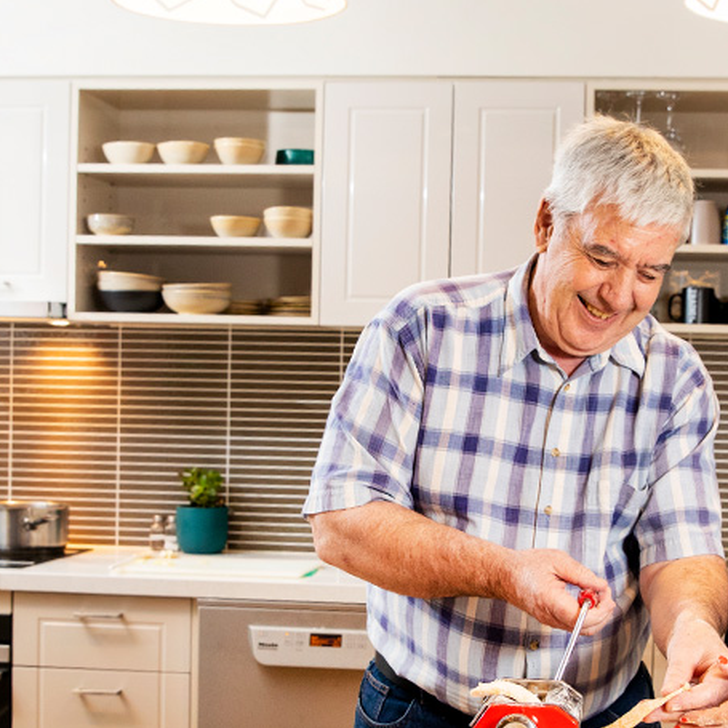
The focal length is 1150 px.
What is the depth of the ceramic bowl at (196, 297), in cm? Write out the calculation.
Edges: (162, 298), (231, 297)
Real size ~ 20.2 cm
Size in pixels = sqrt((231 - 162)**2 + (298 - 297)**2) = 69 px
Depth = focal length * real size / size in pixels = 1150 * 20.2 / 69 = 336.7 cm
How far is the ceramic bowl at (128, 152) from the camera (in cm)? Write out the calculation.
Edges: (103, 152), (154, 152)
Real size ~ 15.3 cm
Size in pixels = 154 - 103 = 51 px
Depth = focal length * real size / size in pixels = 1150 * 15.3 / 51 = 345.0 cm
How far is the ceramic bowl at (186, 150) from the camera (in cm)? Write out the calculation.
Edges: (156, 148), (210, 148)
Real size ~ 15.9 cm
Size in pixels = 210 - 156 = 54 px
Depth = focal length * real size / size in pixels = 1150 * 15.9 / 54 = 338.6 cm
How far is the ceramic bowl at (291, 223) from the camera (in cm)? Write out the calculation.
Edges: (263, 221), (312, 221)
Real size ~ 14.5 cm
Size in pixels = 312 - 263 = 49 px
Depth = focal length * real size / size in pixels = 1150 * 14.5 / 49 = 340.3 cm
